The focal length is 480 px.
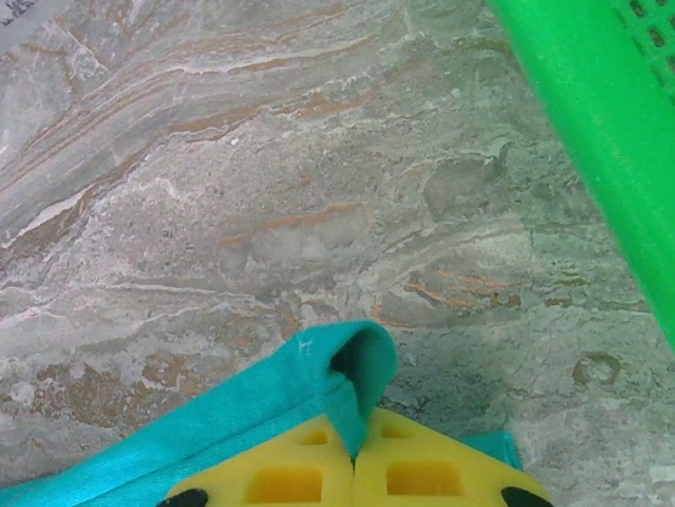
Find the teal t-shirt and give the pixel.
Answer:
(201,434)

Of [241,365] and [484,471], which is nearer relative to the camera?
[484,471]

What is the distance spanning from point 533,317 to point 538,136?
0.06 m

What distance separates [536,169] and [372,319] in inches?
3.16

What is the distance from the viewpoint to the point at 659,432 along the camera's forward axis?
14.4 cm

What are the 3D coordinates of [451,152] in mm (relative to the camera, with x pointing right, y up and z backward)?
(43, 38, -177)

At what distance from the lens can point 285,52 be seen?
0.21 metres

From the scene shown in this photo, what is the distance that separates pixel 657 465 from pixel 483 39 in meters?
0.16

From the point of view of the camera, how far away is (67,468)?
0.23 metres

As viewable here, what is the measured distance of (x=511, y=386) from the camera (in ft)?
0.53

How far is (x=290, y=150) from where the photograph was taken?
0.20 m

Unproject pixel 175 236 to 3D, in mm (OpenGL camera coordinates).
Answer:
(-74, 8, -220)

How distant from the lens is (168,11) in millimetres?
236

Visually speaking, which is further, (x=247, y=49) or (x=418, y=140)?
(x=247, y=49)

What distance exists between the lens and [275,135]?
0.21 meters

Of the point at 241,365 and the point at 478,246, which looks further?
the point at 241,365

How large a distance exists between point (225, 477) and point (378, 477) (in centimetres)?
2.2

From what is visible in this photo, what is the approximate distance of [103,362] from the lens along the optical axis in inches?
8.99
